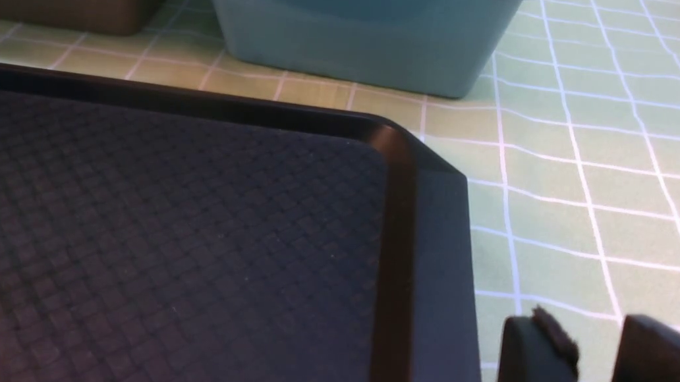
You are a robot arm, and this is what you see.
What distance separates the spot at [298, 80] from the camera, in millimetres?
About 395 millimetres.

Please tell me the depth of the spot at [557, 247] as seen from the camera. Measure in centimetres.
It's 30.1 centimetres away.

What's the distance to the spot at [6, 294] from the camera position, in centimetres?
The camera is 24.3 centimetres from the spot at [6, 294].

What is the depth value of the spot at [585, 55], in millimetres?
That's 449 millimetres.

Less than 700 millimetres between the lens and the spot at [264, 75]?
Yes.

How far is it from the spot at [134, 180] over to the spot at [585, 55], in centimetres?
It's about 33.7 centimetres.

